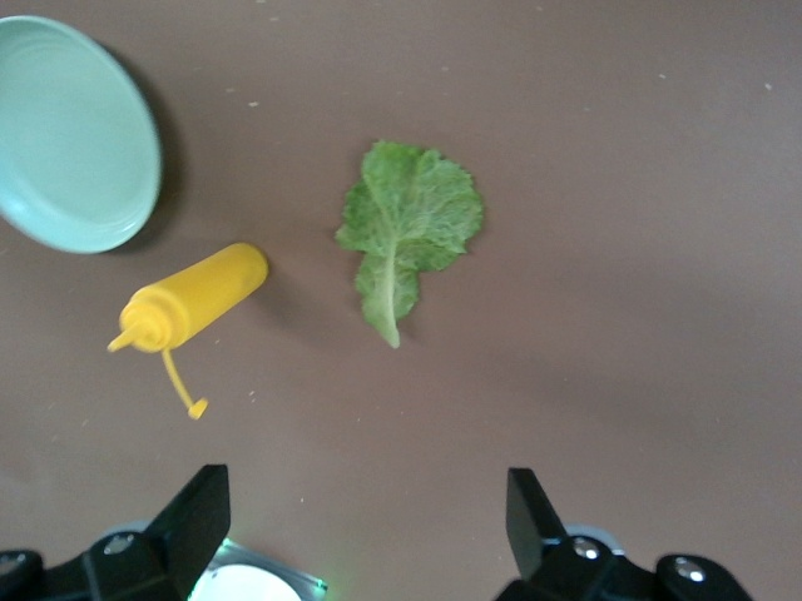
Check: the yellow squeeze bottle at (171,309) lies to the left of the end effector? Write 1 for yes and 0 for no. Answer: 1
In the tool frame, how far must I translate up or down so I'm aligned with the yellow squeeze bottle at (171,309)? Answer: 3.4 centimeters up
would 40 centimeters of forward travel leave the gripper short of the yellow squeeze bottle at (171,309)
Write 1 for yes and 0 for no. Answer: 0
